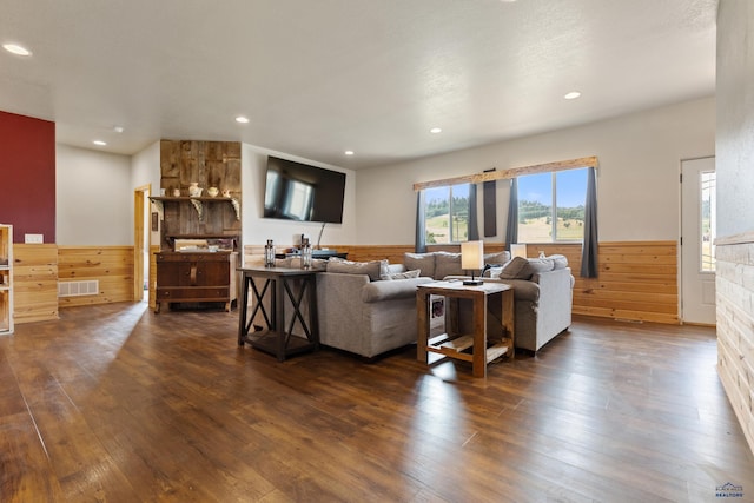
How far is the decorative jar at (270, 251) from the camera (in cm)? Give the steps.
Opposite edges: (269, 238), (269, 267)
Real size ≈ 31.5 cm
Size in the image = 267 - 238 = 29 px
Focal length ≈ 350 px
Depth = focal length · real size / size in the image = 350 · 31.5 / 29 = 380.2 cm
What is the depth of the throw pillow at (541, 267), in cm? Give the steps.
Opposite edges: (528, 262), (554, 262)
Real size ≈ 23.7 cm
Size in the image = 554 - 528 = 26 px
Depth = focal length · real size / size in the image = 350 · 23.7 / 26 = 319.0 cm
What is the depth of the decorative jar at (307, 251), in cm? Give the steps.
Opposite edges: (306, 237), (306, 269)
Real size ≈ 30.5 cm
Size in the image = 269 - 237 = 32 px
Depth = focal length · real size / size in the image = 350 · 30.5 / 32 = 333.6 cm
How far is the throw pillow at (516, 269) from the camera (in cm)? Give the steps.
Opposite edges: (497, 274), (531, 273)
Real size ≈ 31.0 cm
Size in the image = √((531 - 497)² + (274 - 273)²) = 34 px
Depth = focal length · real size / size in the image = 350 · 31.0 / 34 = 319.1 cm
